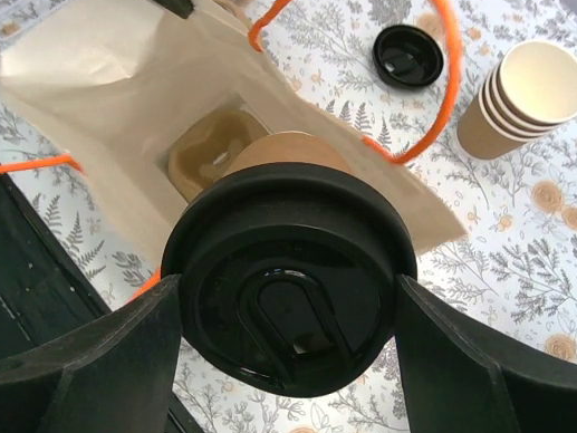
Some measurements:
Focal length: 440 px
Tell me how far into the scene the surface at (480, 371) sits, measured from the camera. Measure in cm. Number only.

8

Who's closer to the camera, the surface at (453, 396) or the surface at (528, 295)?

surface at (453, 396)

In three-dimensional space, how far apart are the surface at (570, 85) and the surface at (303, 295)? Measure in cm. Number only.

41

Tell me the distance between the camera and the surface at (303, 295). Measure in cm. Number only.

14

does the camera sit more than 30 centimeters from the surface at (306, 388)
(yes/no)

no

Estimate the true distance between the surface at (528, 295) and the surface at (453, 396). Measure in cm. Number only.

47

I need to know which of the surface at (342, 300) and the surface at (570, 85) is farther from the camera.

surface at (570, 85)

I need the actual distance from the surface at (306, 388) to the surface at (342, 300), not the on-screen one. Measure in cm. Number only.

4

